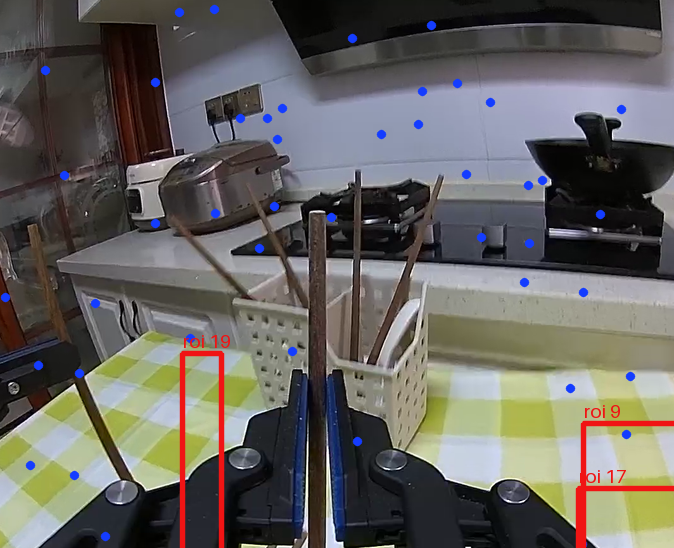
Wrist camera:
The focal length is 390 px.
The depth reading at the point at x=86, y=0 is 89.4 centimeters.
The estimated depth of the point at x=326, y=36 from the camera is 85.0 centimeters.
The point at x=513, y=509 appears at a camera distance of 6.2 centimeters.
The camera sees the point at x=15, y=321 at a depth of 98.2 centimeters.
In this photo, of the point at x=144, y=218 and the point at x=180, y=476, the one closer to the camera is the point at x=180, y=476.
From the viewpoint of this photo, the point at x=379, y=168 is 106.3 centimeters away.
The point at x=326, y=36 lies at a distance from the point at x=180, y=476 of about 96.0 centimeters.
